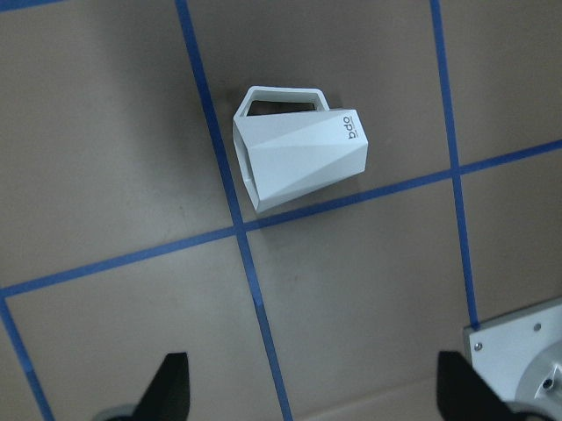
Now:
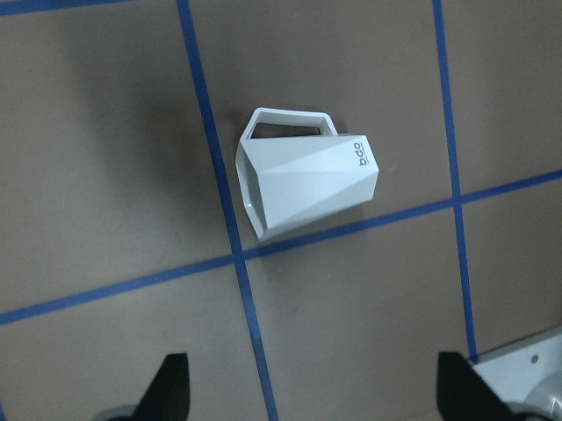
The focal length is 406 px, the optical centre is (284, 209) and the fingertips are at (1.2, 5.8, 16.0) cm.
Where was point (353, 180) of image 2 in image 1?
[343, 152]
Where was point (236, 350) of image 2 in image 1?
[241, 315]
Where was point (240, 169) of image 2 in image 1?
[237, 146]
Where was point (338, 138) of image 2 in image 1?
[328, 113]
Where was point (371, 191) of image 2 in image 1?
[363, 163]
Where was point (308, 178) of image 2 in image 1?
[298, 151]
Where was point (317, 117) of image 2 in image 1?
[310, 93]
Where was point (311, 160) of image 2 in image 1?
[301, 135]
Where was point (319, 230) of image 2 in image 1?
[316, 202]
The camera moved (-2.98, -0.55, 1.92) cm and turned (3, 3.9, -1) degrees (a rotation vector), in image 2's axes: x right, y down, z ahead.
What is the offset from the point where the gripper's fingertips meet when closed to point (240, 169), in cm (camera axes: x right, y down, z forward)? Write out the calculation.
Match in image 1: (237, 146)
Lens distortion: small
Without the rotation = (237, 146) rotated by (-3, -3.9, 1) degrees = (210, 166)
Parallax in x = 210 - 240 = -30 px
Pixels from centre = 210 - 284 = -74 px
Depth = (focal length * move right - pixels from centre * move ahead) / parallax = (406 * (-2.98) - (-74) * 1.92) / (-30) = (-1209.88 - (-142.08)) / (-30) = -1067.8 / (-30) = 35.6 cm
Right of the camera = (x - centre x) * depth / focal length = (240 - 284) * 35.6 / 406 = -3.9 cm
Down from the camera = (y - centre y) * depth / focal length = (169 - 209) * 35.6 / 406 = -3.5 cm
Offset = (right, down, depth) - fingertips = (-3.9, -3.5, 35.6) - (1.2, 5.8, 16.0) = (-5.1, -9.3, 19.6) cm
Is that point where the fingertips would close? no
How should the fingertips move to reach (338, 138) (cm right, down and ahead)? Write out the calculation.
Match in image 1: (328, 113)
Lens distortion: small
Without the rotation = (328, 113) rotated by (-3, -3.9, 1) degrees = (301, 136)
Parallax in x = 301 - 338 = -37 px
Pixels from centre = 301 - 284 = 17 px
Depth = (focal length * move right - pixels from centre * move ahead) / parallax = (406 * (-2.98) - 17 * 1.92) / (-37) = (-1209.88 - 32.64) / (-37) = -1242.52 / (-37) = 33.6 cm
Right of the camera = (x - centre x) * depth / focal length = (338 - 284) * 33.6 / 406 = 4.5 cm
Down from the camera = (y - centre y) * depth / focal length = (138 - 209) * 33.6 / 406 = -5.9 cm
Offset = (right, down, depth) - fingertips = (4.5, -5.9, 33.6) - (1.2, 5.8, 16.0) = (3.3, -11.7, 17.6) cm
Is that point where the fingertips would close? no
